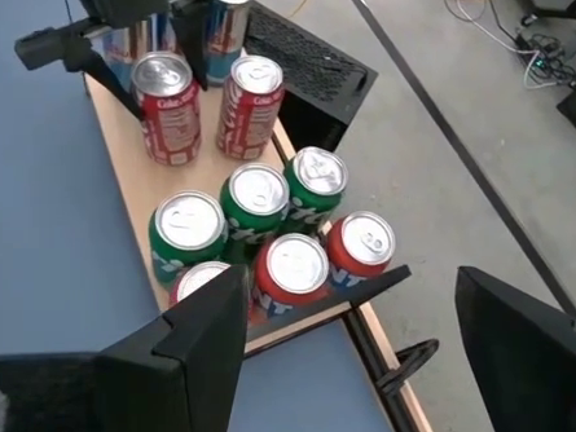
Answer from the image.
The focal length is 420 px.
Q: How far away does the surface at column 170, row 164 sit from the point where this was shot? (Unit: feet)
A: 1.6 ft
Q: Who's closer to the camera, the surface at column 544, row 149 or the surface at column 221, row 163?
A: The surface at column 221, row 163
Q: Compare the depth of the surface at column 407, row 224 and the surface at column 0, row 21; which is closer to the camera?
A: The surface at column 0, row 21
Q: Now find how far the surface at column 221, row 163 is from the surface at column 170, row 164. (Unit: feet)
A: 0.2 ft
